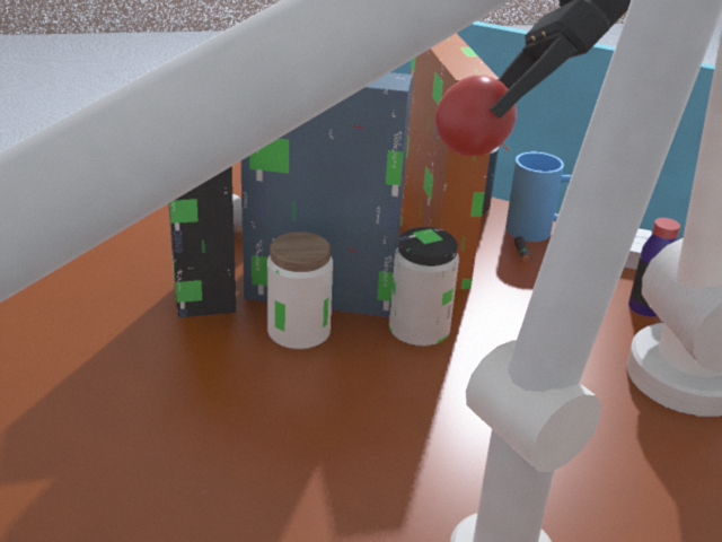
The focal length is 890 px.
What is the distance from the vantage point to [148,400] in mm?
958

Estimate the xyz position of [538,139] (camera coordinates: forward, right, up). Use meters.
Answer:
(1.617, 0.322, 0.238)

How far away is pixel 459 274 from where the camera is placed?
45.72 inches

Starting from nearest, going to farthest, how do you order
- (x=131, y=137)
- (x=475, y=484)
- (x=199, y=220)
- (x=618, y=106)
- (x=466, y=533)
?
(x=131, y=137), (x=618, y=106), (x=466, y=533), (x=475, y=484), (x=199, y=220)

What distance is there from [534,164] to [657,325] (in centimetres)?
33.8

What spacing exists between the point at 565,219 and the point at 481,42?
41.12 inches

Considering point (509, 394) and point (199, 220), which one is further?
point (199, 220)

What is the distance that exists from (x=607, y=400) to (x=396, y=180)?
0.34 meters

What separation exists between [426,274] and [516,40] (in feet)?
2.32

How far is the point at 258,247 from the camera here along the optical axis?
3.565 feet

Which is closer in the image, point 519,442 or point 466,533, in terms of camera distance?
point 519,442

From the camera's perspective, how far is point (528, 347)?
64.3 cm

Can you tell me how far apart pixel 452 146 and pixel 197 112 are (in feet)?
1.45

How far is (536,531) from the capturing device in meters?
0.73

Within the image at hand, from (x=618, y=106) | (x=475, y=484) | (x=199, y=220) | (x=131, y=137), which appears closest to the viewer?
(x=131, y=137)

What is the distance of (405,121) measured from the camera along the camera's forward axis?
97.4 cm

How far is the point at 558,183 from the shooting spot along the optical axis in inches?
49.60

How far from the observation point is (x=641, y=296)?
1.13 metres

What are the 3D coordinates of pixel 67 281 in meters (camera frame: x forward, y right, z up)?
(1.144, -0.377, -0.014)

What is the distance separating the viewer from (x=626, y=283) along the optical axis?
1207mm

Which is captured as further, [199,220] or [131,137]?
[199,220]

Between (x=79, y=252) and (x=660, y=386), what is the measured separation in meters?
0.76

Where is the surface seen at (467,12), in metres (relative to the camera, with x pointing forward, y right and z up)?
(0.430, 0.051, 0.124)
